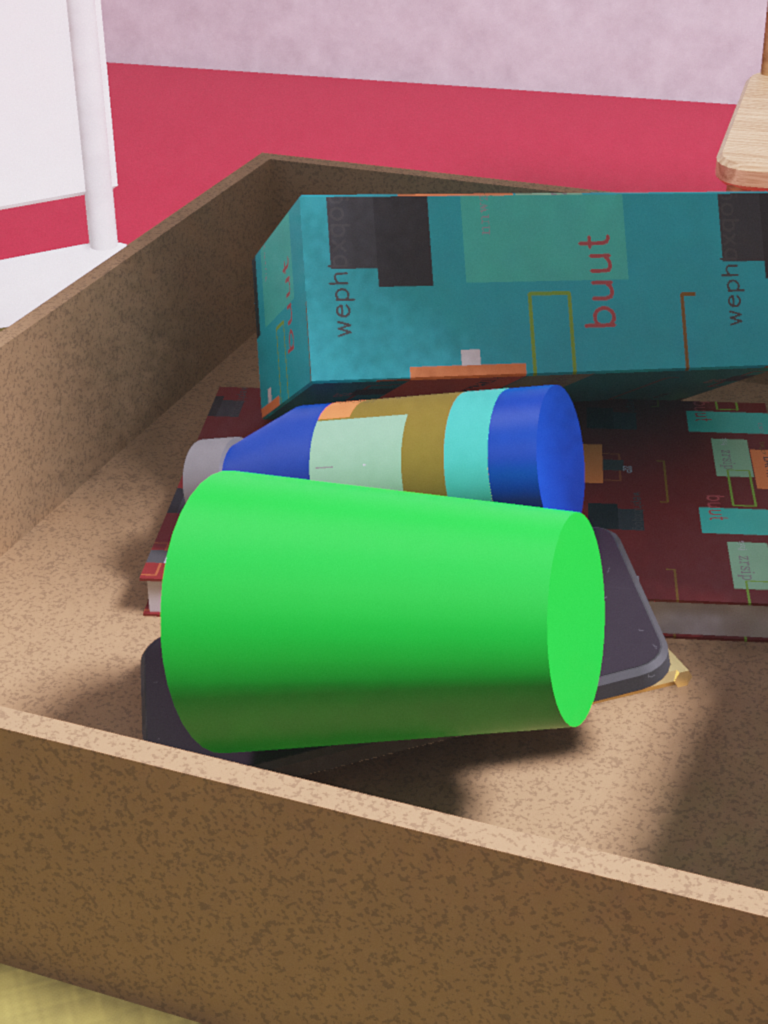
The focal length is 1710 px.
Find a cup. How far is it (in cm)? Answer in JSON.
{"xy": [374, 615], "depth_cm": 41.0}
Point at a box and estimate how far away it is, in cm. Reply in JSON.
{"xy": [511, 295], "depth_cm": 57.1}
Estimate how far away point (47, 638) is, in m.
0.54
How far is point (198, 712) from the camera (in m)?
0.43
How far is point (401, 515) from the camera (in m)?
0.42
